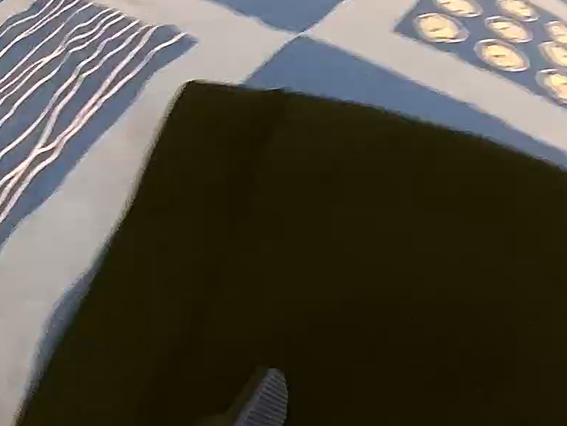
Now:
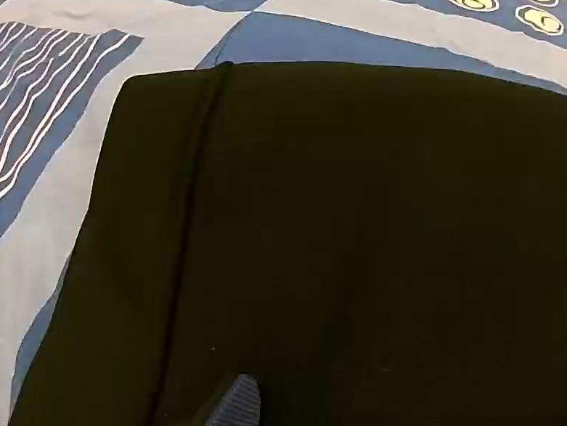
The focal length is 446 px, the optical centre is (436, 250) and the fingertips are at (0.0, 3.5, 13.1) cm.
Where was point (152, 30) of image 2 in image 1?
[205, 34]
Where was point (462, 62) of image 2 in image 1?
[483, 122]
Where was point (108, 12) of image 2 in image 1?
[163, 4]
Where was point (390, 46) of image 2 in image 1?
[420, 95]
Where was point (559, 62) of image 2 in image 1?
out of view
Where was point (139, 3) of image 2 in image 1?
[194, 2]
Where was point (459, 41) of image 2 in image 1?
[485, 98]
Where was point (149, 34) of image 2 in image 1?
[202, 38]
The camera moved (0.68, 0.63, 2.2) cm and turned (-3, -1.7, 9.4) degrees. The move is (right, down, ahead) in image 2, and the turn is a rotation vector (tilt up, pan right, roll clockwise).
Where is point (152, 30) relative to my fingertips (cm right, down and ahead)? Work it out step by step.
Match in image 1: (205, 34)
Lens distortion: too large to triangulate
Depth ≈ 16.9 cm
Right of the camera ≈ -14.2 cm
Down from the camera ≈ -10.9 cm
From the fingertips = (right, down, depth) - fingertips = (-14.2, -10.9, 16.9) - (0.0, 3.5, 13.1) = (-14.2, -14.4, 3.8) cm
Is that point where the fingertips would close? no
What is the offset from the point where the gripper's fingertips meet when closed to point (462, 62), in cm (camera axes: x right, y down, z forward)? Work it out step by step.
Match in image 1: (483, 122)
Lens distortion: too large to triangulate
Depth ≈ 20.4 cm
Right of the camera ≈ 1.2 cm
Down from the camera ≈ -9.1 cm
From the fingertips = (right, down, depth) - fingertips = (1.2, -9.1, 20.4) - (0.0, 3.5, 13.1) = (1.2, -12.6, 7.3) cm
Is that point where the fingertips would close? no
